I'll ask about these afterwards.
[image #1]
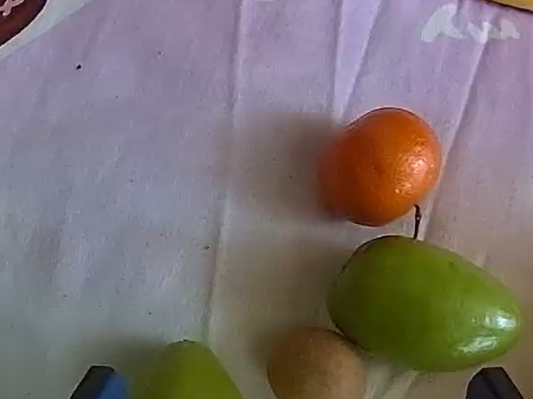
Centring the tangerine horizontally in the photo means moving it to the left.
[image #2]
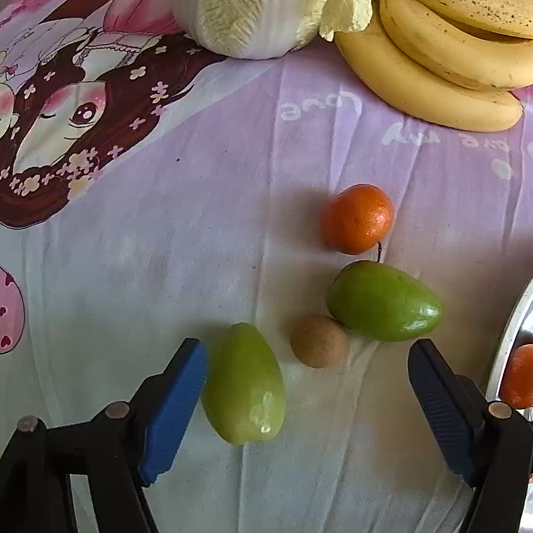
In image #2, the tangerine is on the right.
